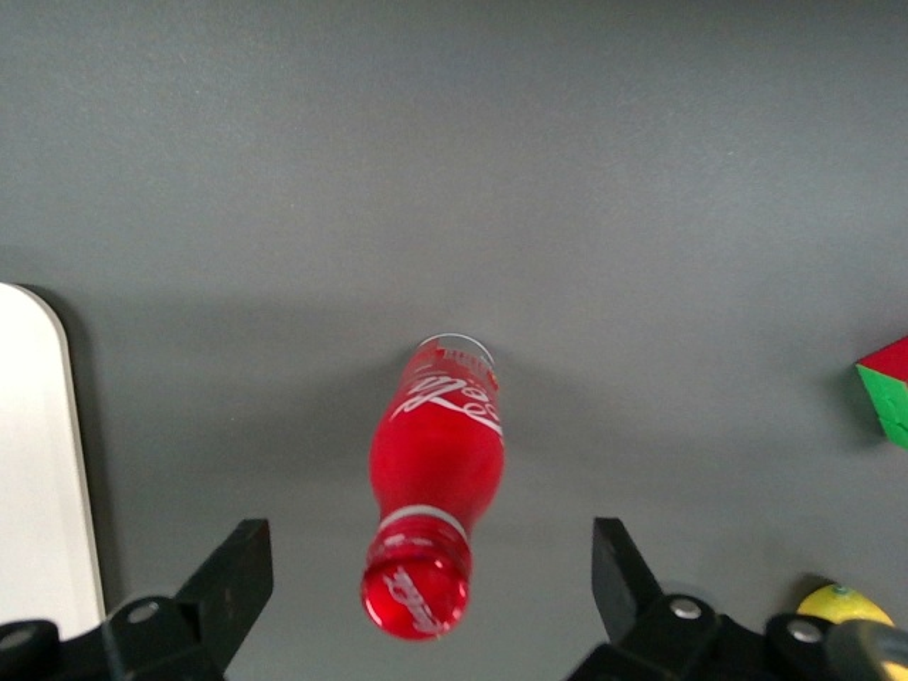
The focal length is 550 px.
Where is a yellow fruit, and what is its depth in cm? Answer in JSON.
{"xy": [837, 602], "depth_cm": 32.1}
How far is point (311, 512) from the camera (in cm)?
33.5
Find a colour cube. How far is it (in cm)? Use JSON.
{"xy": [887, 390], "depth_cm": 29.4}
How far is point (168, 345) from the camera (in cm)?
31.1
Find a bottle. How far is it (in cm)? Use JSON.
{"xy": [434, 457], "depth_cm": 17.6}
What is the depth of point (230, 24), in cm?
27.2
